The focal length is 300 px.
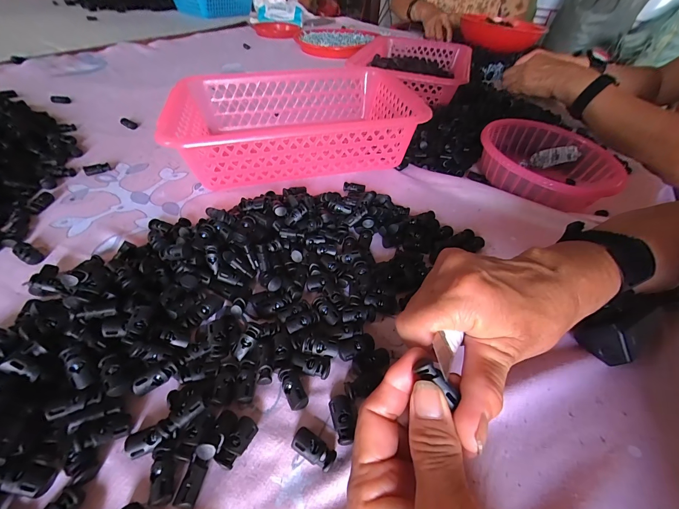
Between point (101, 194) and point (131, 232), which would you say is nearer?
point (131, 232)

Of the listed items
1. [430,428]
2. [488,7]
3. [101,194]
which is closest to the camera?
[430,428]

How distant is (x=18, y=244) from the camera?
0.914 feet

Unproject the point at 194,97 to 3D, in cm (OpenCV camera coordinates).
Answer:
(-20.4, -22.0, 42.6)

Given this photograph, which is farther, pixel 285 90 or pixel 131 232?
pixel 285 90

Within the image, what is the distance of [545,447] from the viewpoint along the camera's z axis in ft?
0.65

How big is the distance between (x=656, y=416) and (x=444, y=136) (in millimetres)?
382

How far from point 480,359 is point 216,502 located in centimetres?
16.7

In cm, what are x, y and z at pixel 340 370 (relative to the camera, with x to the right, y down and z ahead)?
(0.1, 8.5, 22.3)

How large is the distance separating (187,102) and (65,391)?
0.36 meters

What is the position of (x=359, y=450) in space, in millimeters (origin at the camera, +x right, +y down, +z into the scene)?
(10, 100, 154)

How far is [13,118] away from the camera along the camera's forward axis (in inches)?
15.23

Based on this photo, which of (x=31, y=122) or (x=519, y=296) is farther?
(x=31, y=122)

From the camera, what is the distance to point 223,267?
0.27 metres

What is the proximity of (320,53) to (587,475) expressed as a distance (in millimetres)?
911

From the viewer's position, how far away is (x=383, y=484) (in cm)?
14.1

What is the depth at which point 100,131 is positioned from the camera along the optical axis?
0.45 meters

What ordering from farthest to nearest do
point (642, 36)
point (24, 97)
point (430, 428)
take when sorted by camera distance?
point (642, 36) > point (24, 97) > point (430, 428)

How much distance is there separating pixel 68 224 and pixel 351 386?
328 mm

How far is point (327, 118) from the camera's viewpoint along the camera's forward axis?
0.48 meters

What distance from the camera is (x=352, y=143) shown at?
35.0 cm

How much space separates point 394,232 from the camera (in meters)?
0.32

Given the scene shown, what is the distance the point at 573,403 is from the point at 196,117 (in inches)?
20.29
